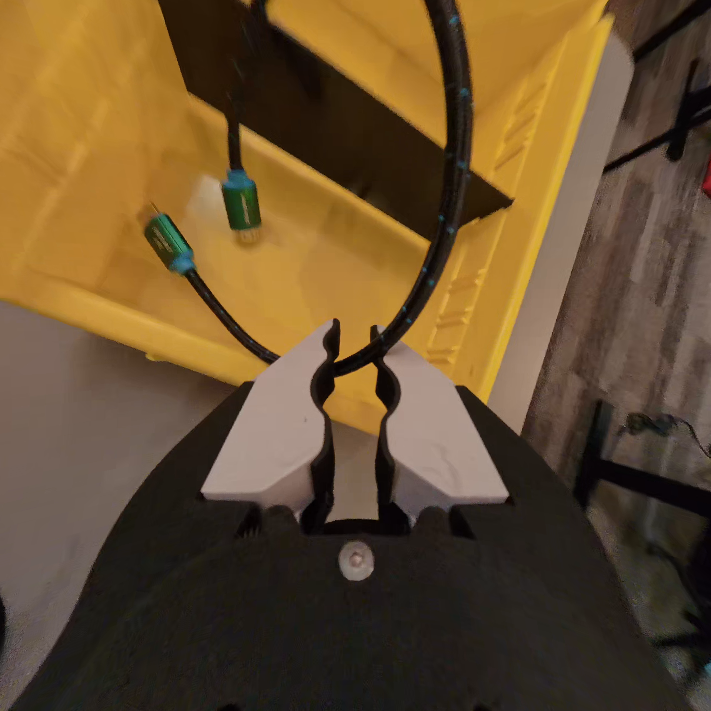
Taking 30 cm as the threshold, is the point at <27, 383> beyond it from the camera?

nope

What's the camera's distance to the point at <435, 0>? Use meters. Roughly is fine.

It's about 0.07 m away.

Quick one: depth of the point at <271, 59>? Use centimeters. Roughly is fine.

The camera is 14 cm from the point at <271, 59>.

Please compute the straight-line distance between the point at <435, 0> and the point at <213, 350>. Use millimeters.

Just about 139 mm.

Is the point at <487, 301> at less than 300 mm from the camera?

yep

